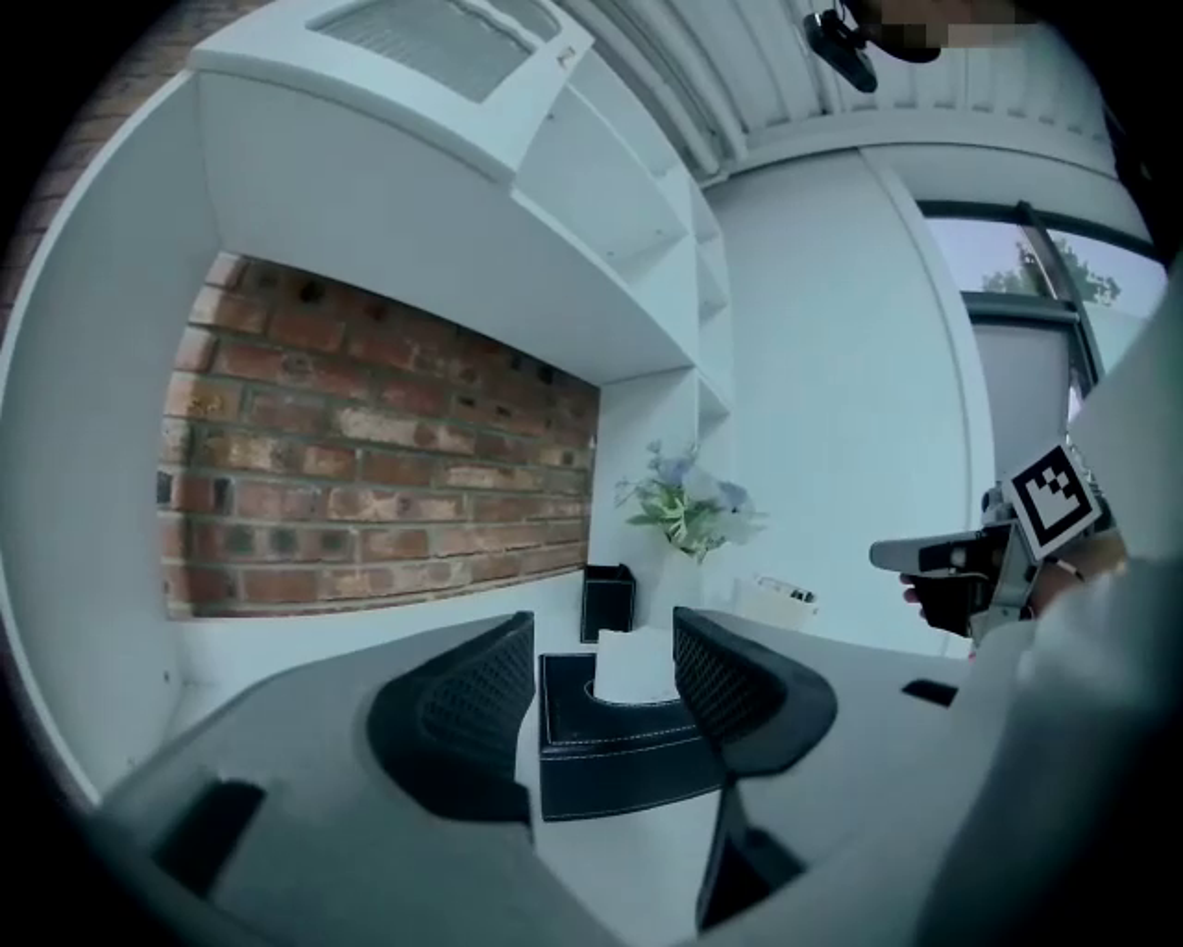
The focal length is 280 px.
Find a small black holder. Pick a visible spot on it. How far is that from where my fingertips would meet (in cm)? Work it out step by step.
Where the fingertips would meet: pixel (616, 603), depth ≈ 11.0 cm
Small black holder: pixel (610, 587), depth ≈ 44.5 cm
Ahead = object depth − fingertip depth = 44.5 − 11.0 = 33.5 cm
Right of the fingertips ≈ 1.4 cm
Down from the fingertips ≈ 13.4 cm
Total distance = √(ahead² + right² + down²) = √(33.5² + 1.4² + 13.4²) = 36.1 cm
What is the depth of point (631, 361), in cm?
48.7
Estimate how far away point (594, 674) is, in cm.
22.4
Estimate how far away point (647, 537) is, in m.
0.504
